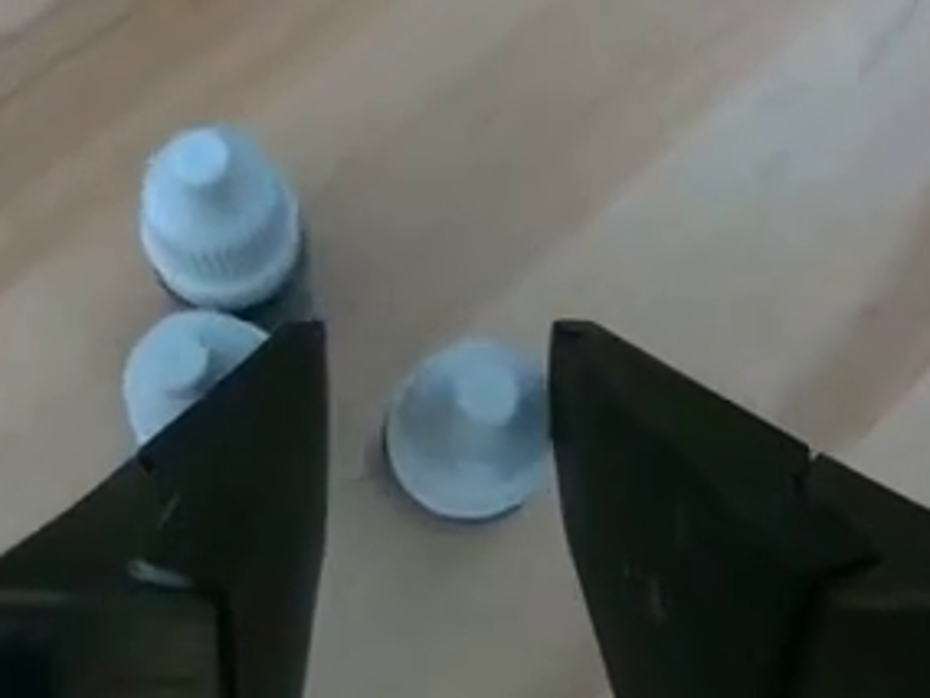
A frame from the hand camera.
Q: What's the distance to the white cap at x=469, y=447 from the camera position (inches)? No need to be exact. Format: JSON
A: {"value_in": 5}
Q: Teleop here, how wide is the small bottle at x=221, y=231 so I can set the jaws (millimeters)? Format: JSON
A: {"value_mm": 17}
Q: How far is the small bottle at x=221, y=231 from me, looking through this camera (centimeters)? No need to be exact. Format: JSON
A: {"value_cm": 11}
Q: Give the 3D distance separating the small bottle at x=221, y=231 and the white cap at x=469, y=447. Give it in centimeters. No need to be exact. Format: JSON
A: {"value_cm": 4}
